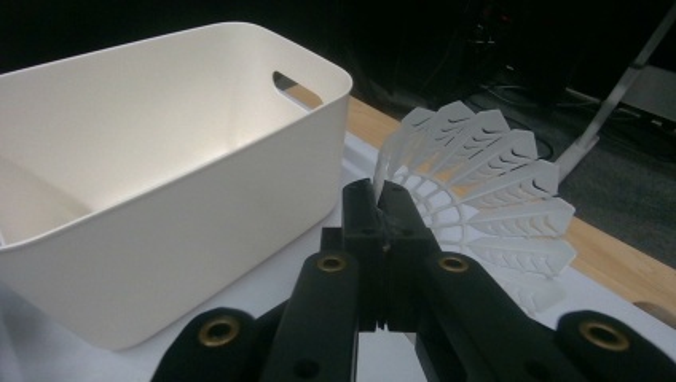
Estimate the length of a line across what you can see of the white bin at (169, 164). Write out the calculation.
Actual size ≈ 25.0 cm
Opposite edges: (175, 34), (175, 319)
Apparent size = 319 - 34 = 285 px
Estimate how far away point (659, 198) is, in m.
1.293
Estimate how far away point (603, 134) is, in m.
1.560
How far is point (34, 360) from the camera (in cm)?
25.4
